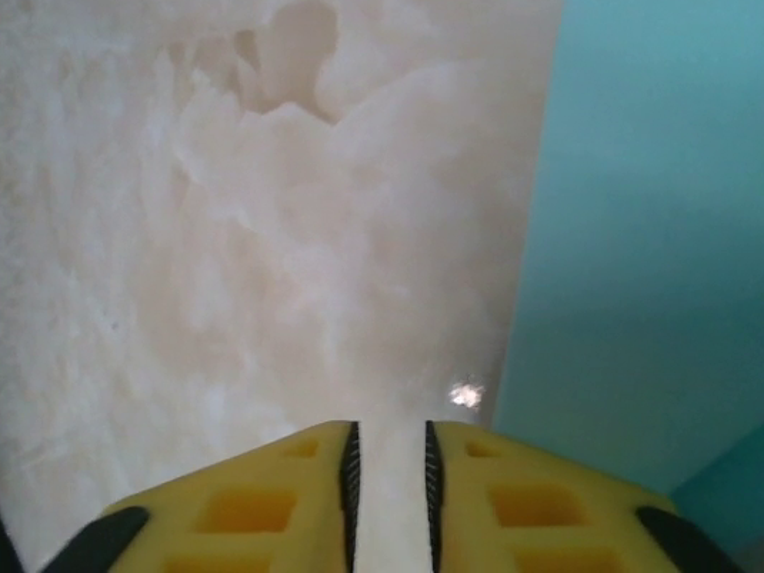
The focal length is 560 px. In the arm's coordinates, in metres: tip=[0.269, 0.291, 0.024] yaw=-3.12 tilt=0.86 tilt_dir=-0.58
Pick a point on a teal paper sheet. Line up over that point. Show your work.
Teal paper sheet: pixel (680, 315)
Going straight down, the gripper lands at: (448, 425)
Gap right in the picture ≈ 0.041 m
Gap up in the picture ≈ 0.024 m
Picture right, in the arm's axes = (cos(yaw), sin(yaw)) = (cos(-3.12), sin(-3.12)) = (-1.000, -0.022)
Picture up, in the arm's axes = (-sin(yaw), cos(yaw)) = (0.022, -1.000)
Move = gap right · picture right + gap up · picture up = 0.041 · (-1.000, -0.022) + 0.024 · (0.022, -1.000) = (-0.040, -0.025) m
Goal = tip + move = (0.269, 0.291) + (-0.040, -0.025) = (0.229, 0.266) m
Distance to move = √((-0.040)² + (-0.025)²) = 0.047 m
Lined up to begin with (within 0.02 m)? 0.047 ≥ 0.02, so no
